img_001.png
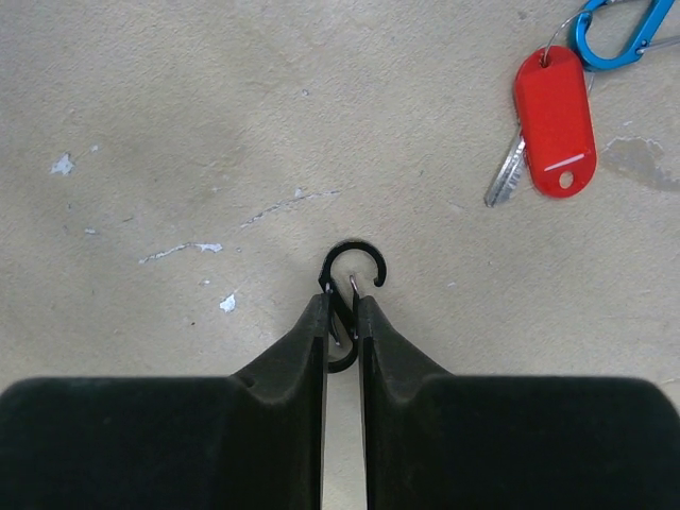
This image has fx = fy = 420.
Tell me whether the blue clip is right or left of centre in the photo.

Right

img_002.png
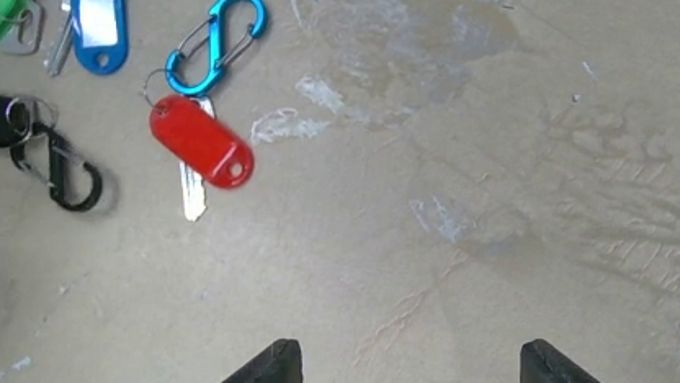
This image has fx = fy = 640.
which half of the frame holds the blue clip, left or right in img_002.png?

Left

